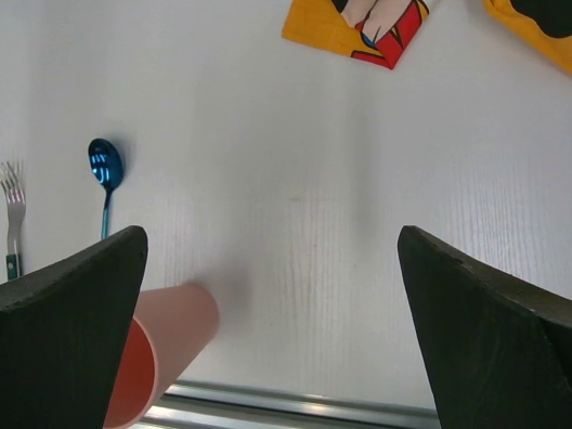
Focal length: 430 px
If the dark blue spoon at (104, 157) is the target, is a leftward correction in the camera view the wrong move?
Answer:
no
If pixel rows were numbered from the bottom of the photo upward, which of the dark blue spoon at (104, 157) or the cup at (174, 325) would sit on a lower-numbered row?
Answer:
the cup
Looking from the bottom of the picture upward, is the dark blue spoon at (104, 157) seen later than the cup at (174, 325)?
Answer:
yes
